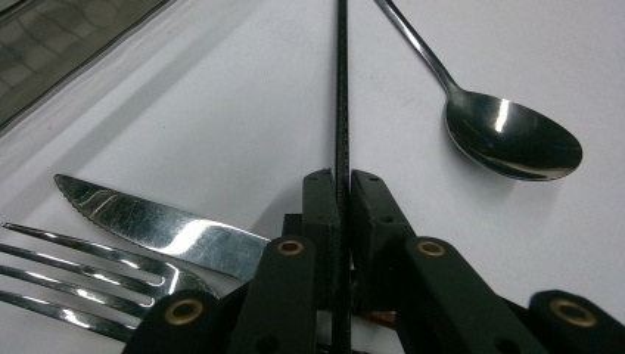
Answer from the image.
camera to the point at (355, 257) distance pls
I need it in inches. 3.4 in
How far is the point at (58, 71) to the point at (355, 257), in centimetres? 13.0 cm
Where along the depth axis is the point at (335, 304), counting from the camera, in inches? 3.3 in
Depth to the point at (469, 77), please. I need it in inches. 5.6 in
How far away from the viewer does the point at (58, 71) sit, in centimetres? 12.1 cm
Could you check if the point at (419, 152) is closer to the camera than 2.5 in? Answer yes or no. no
